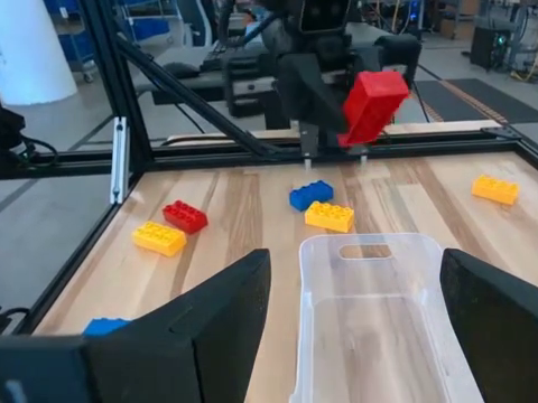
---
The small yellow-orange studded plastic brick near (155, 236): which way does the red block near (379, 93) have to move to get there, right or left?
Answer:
Left
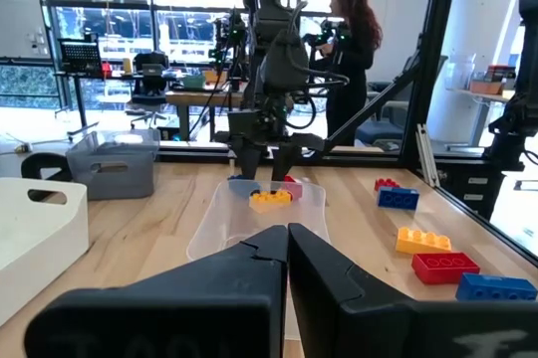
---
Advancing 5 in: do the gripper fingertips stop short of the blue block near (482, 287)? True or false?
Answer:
True
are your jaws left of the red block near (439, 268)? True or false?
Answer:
True
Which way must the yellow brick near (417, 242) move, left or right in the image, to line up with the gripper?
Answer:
Left
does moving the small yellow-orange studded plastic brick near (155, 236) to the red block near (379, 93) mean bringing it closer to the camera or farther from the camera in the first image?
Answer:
Closer
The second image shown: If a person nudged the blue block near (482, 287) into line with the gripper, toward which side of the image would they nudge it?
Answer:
Left
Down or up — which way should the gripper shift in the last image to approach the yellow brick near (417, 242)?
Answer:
Down
